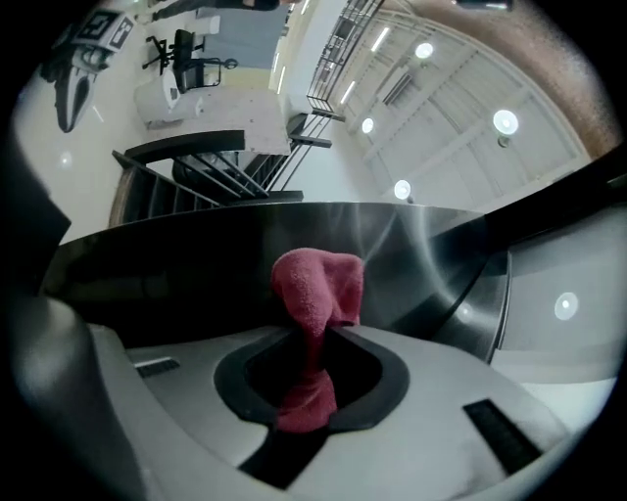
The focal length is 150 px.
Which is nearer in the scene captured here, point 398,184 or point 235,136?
point 235,136

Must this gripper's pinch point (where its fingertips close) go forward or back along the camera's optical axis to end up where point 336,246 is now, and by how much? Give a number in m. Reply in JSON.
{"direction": "forward", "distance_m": 0.040}

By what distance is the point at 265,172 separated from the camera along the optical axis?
2666 millimetres

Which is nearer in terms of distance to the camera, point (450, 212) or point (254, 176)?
point (450, 212)

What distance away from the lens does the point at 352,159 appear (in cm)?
452.5

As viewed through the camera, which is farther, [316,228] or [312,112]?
[312,112]

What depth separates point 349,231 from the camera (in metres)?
0.156

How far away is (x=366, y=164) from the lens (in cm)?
480.4

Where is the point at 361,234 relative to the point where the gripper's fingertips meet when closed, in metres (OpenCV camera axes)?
(0.061, -0.064, 0.055)

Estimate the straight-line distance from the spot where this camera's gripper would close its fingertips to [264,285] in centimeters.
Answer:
4.2

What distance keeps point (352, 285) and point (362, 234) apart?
74mm

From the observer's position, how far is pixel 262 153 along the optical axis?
1.425 meters

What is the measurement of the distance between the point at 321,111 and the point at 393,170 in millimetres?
2901

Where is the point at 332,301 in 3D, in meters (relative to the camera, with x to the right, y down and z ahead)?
(0.013, 0.042, 0.102)

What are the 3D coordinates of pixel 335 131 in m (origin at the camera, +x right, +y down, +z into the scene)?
(0.757, -4.062, 4.497)

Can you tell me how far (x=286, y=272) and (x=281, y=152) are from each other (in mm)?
1797

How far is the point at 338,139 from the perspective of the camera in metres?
4.465

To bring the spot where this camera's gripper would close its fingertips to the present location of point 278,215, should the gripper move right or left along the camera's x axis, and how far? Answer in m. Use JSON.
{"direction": "left", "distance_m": 0.026}

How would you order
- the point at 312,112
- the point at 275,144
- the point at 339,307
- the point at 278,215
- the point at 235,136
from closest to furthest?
the point at 339,307
the point at 278,215
the point at 235,136
the point at 275,144
the point at 312,112

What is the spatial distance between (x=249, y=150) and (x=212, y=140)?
42.1 centimetres

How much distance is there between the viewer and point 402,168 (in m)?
3.915

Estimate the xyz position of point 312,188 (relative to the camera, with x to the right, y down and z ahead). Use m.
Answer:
(-0.064, -1.457, 3.678)

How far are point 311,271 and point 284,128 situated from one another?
2180 millimetres

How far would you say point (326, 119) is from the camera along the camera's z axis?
3660 millimetres

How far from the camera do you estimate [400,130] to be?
3538 millimetres

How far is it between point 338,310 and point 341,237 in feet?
0.249

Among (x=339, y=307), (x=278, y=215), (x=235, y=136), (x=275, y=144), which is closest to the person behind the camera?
(x=339, y=307)
